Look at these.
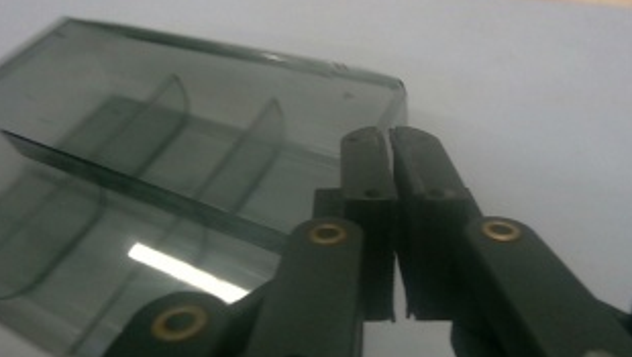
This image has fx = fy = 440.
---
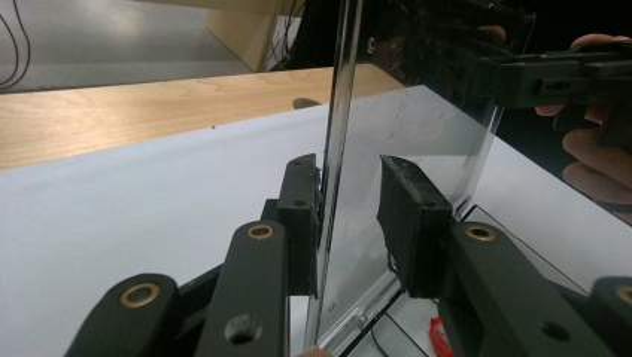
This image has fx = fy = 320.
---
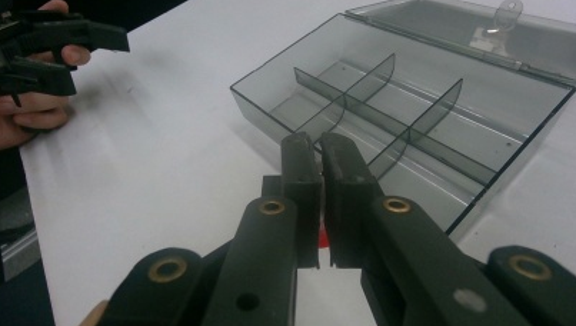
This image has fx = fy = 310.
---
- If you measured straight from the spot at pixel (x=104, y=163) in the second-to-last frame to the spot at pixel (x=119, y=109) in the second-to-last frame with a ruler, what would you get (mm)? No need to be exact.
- Around 94mm.
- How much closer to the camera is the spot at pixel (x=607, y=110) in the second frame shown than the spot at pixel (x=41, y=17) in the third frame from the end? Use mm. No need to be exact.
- 164mm.
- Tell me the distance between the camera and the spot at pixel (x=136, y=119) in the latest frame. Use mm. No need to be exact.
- Around 323mm.
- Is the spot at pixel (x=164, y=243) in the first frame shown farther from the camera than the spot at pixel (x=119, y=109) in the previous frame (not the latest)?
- No.
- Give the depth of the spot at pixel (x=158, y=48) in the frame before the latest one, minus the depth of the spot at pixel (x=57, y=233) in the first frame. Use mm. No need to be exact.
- 1493mm.
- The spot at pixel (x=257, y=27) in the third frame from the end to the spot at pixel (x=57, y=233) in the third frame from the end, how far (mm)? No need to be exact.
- Around 172mm.
